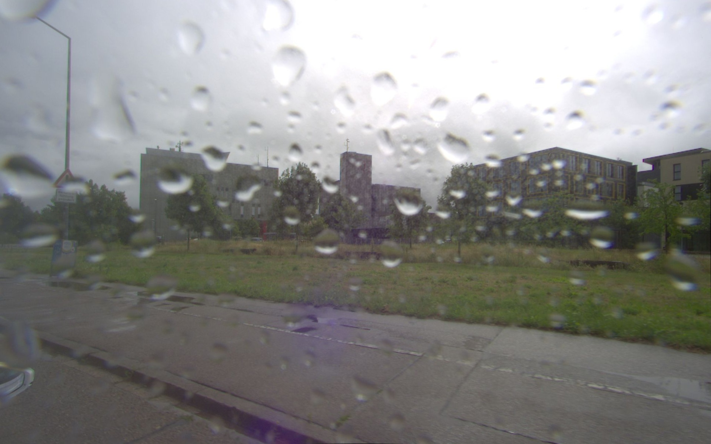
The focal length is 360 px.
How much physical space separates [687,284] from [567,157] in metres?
55.2

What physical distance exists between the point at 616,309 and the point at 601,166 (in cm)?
7065

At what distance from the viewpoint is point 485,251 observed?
24885 millimetres

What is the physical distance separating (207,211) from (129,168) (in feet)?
63.4

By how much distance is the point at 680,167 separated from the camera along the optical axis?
5252 centimetres

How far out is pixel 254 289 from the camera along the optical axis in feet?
29.9

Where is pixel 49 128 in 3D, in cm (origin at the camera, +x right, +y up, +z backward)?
(-1062, 336, -1260)

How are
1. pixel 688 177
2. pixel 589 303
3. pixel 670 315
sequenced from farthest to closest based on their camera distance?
pixel 688 177 → pixel 589 303 → pixel 670 315

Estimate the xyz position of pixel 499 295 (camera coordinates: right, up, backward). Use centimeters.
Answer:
(355, -159, -898)

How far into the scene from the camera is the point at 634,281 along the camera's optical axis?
498 inches

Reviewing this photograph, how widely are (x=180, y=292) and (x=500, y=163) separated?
67.9m

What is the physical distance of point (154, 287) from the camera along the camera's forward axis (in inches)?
399

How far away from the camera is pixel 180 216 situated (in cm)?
3170

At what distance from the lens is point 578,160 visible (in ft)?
201

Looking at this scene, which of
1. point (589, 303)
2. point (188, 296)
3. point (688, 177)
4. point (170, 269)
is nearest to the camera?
point (589, 303)

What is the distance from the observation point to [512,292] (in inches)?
371

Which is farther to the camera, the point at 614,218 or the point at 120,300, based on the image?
the point at 614,218

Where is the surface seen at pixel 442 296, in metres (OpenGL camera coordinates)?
(1.93, -1.45, -8.10)

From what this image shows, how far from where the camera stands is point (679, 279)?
12829mm

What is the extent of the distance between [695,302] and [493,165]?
65668 mm

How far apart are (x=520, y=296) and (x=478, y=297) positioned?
1.16 meters

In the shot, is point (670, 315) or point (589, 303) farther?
point (589, 303)

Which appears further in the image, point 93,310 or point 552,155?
point 552,155
